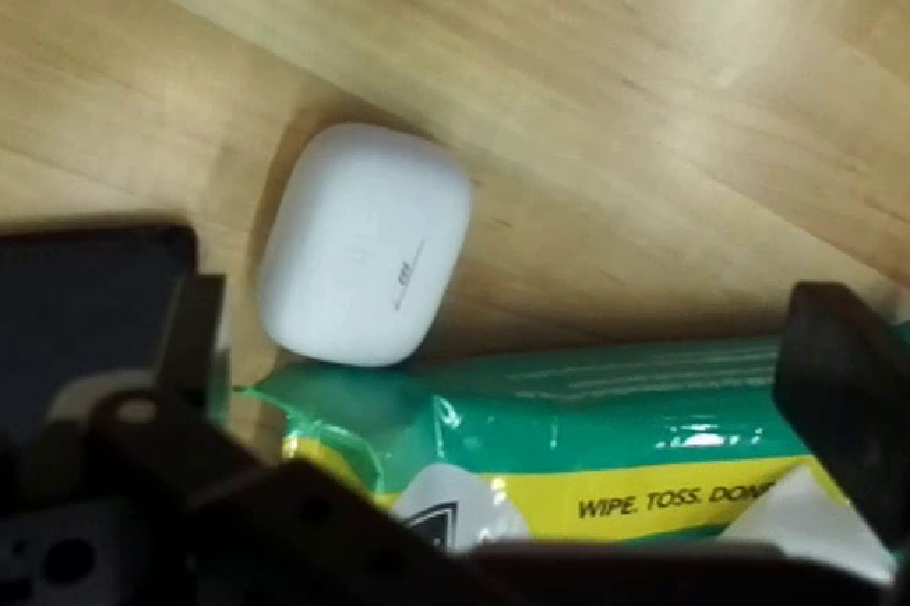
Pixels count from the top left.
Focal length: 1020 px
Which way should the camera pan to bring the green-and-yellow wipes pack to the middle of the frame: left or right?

right

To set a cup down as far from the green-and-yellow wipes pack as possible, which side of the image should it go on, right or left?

left

